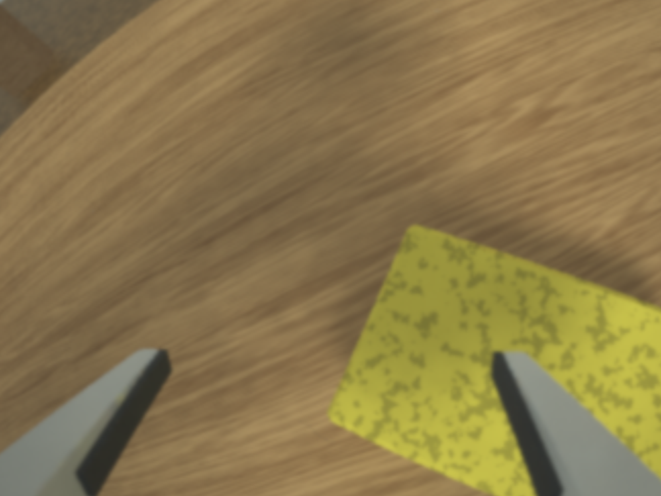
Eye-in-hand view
[request] Figure out whether the sponge at pixel 539,313 or the surface at 290,345 is nearer the camera.
[reply] Closer: the sponge at pixel 539,313
[request] How far is the surface at 447,164 from me, looking through this camera?
[reply] About 18.4 centimetres from the camera.
[request] Estimate, in the real 3D scene, the distance from the surface at 219,47 to the sponge at pixel 539,313.
[reply] It's about 25.1 centimetres.
